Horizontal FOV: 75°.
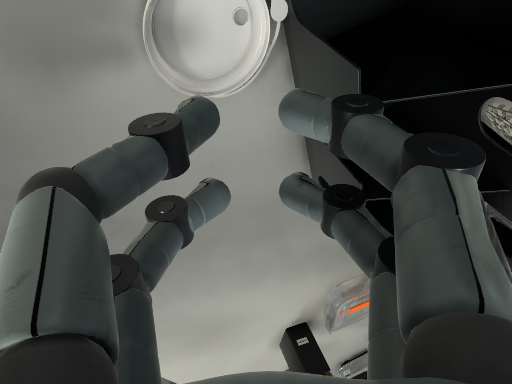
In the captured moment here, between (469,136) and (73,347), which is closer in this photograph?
(73,347)

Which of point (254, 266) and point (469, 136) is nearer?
point (469, 136)

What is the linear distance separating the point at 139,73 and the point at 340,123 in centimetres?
19.8

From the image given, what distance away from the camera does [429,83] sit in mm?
208

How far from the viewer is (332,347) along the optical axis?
0.93 m

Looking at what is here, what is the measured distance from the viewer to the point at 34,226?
0.06 meters

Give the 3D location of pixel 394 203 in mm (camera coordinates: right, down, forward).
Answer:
(32, 3, 76)

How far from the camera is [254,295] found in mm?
555

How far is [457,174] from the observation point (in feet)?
0.23

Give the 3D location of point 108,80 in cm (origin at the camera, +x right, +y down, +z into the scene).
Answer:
(-10.9, -8.2, 24.6)

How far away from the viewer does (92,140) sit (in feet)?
0.89

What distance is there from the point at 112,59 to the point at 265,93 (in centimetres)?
12.9

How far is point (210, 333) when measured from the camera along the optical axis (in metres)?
0.59

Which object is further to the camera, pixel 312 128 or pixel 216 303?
pixel 216 303

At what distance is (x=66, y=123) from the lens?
25.5cm

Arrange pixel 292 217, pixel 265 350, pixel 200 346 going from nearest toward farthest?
1. pixel 292 217
2. pixel 200 346
3. pixel 265 350

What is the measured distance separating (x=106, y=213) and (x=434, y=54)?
23.3 centimetres

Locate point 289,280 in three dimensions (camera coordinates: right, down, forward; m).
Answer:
(0.057, 0.150, 0.566)

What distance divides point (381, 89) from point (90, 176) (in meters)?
0.19

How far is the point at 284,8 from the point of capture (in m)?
0.24

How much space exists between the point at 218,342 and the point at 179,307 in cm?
18.1

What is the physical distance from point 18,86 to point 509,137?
1.145 feet

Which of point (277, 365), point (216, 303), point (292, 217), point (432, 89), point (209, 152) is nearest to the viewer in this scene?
point (432, 89)
